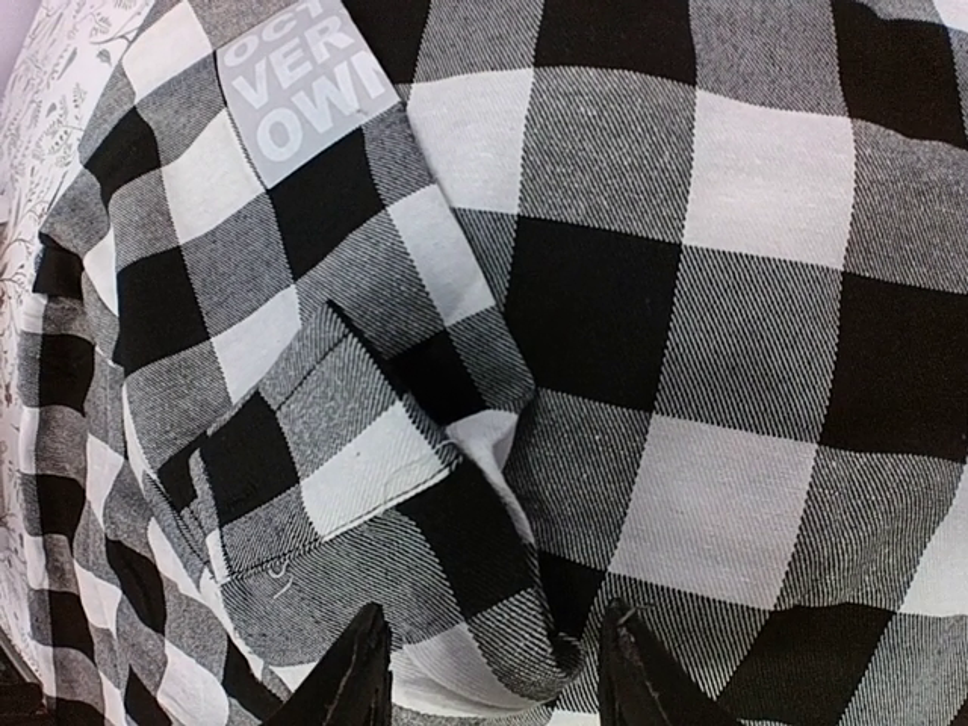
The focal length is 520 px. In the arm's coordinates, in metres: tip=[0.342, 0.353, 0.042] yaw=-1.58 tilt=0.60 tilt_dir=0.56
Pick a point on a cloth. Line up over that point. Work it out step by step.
Cloth: pixel (701, 197)
Going straight down, the gripper lands at: (493, 624)
Gap right in the picture ≈ 0.043 m
Gap up in the picture ≈ 0.090 m
Picture right, in the arm's axes = (cos(yaw), sin(yaw)) = (cos(-1.58), sin(-1.58)) = (-0.009, -1.000)
Picture up, in the arm's axes = (-sin(yaw), cos(yaw)) = (1.000, -0.009)
Move = gap right · picture right + gap up · picture up = 0.043 · (-0.009, -1.000) + 0.090 · (1.000, -0.009) = (0.090, -0.044) m
Target = tip + move = (0.342, 0.353) + (0.090, -0.044) = (0.432, 0.309) m
Distance to move = √(0.090² + (-0.044)²) = 0.100 m
Lined up before the move (within 0.02 m)? 0.100 ≥ 0.02, so no
